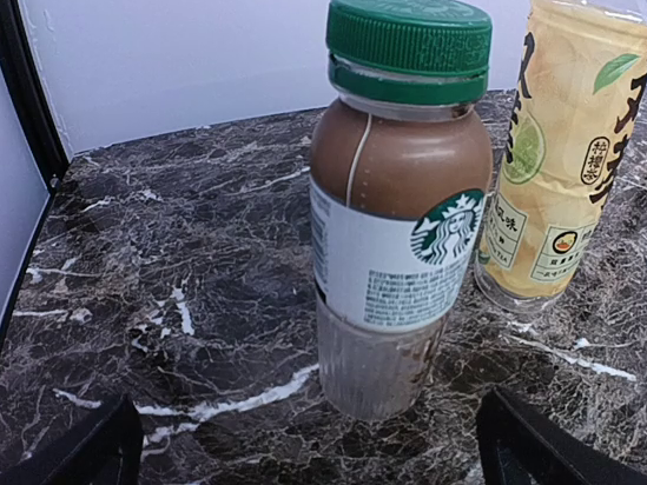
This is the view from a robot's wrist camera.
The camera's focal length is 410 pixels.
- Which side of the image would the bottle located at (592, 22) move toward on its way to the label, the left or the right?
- left
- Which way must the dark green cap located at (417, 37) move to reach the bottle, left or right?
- right
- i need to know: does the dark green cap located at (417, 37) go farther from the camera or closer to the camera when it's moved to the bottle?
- farther
